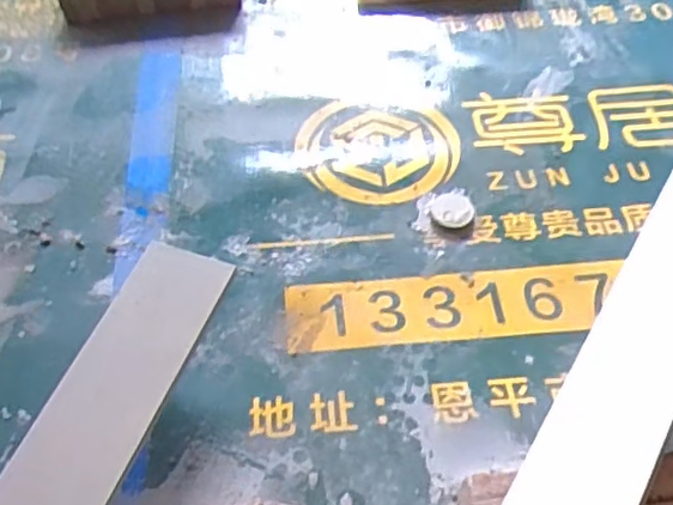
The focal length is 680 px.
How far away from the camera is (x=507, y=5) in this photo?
2.820 ft

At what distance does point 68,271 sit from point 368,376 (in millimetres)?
290

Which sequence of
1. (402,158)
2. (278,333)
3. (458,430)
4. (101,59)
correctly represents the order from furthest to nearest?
(101,59), (402,158), (278,333), (458,430)

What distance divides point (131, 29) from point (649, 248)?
0.64 meters

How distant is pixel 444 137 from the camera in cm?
71.1

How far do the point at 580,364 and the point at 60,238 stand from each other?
1.533 feet

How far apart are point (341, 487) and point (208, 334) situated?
166mm

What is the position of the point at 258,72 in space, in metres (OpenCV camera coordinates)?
(-0.091, -0.209, 0.787)

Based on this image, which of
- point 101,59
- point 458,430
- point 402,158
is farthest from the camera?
point 101,59

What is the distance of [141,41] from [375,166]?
1.163 feet

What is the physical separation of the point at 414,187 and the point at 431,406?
23.2 centimetres

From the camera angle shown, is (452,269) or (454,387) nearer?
(454,387)

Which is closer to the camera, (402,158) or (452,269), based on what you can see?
(452,269)

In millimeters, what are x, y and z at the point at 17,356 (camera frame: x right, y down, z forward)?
(-267, 87, 567)

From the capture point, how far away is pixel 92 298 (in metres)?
0.61

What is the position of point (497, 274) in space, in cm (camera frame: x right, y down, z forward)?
(14.4, 2.0, 60.6)

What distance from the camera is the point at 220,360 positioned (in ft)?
1.80

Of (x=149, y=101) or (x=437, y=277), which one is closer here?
(x=437, y=277)

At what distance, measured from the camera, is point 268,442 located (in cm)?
51.1

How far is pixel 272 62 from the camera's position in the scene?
2.624 ft

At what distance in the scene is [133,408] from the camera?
1.579 feet

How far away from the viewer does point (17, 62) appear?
2.671 ft

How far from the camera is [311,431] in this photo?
0.52m
